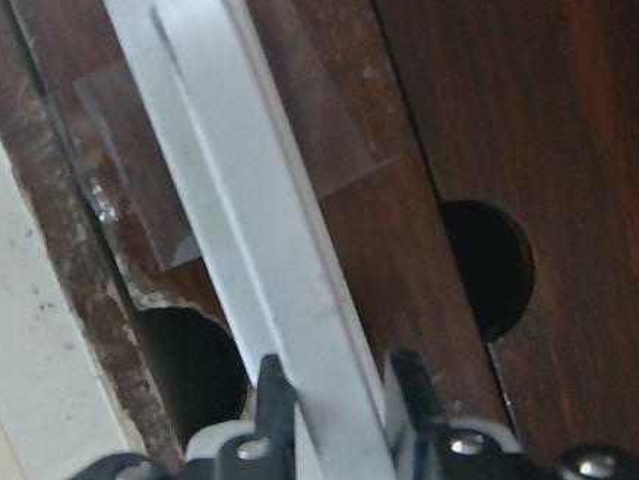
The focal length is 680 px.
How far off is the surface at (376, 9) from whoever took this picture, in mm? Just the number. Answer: 162
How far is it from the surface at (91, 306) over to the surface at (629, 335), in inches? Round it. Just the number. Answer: 5
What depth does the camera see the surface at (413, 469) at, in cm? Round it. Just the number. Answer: 12
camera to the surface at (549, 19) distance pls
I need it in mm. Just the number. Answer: 168
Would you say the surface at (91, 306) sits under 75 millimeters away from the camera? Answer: Nope
